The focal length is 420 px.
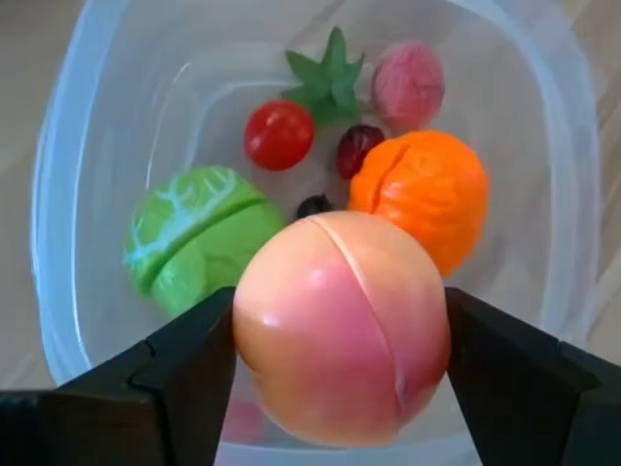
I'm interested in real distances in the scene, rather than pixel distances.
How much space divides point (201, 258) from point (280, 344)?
0.162 ft

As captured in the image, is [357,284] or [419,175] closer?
[357,284]

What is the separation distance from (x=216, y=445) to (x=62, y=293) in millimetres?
94

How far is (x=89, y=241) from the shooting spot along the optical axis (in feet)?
0.511

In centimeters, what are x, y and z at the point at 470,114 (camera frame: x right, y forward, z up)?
(7.2, 18.9, 5.3)

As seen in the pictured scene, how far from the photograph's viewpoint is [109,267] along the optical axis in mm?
157

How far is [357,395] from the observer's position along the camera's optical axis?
82 millimetres

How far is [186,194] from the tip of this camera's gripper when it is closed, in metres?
0.061

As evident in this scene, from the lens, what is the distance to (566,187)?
0.197m

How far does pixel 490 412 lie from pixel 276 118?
11.4 centimetres

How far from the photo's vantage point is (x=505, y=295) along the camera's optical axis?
0.187m

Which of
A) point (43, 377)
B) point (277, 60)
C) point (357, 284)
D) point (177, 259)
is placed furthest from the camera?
point (277, 60)

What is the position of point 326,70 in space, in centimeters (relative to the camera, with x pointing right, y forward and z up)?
(0.7, 17.3, 6.7)

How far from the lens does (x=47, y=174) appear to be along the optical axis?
0.495 ft

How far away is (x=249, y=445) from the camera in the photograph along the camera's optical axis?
151 millimetres

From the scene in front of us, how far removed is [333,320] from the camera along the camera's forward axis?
0.082 metres

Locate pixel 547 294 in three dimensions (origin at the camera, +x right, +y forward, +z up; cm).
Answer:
(10.9, 19.1, -2.8)

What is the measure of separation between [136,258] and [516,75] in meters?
0.183

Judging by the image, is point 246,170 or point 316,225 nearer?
point 316,225

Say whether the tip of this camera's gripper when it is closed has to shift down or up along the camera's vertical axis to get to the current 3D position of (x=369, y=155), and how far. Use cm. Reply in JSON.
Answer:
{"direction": "up", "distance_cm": 4.7}

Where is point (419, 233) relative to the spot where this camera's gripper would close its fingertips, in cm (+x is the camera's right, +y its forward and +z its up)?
(2.5, 2.5, 2.0)

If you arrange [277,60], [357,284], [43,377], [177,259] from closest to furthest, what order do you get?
[357,284], [177,259], [43,377], [277,60]

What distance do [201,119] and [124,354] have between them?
12.2 centimetres

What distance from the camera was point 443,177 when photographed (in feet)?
0.440

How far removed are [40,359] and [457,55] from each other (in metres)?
0.213

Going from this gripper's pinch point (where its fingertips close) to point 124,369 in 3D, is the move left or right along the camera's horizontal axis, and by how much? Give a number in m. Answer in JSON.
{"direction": "left", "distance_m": 0.038}
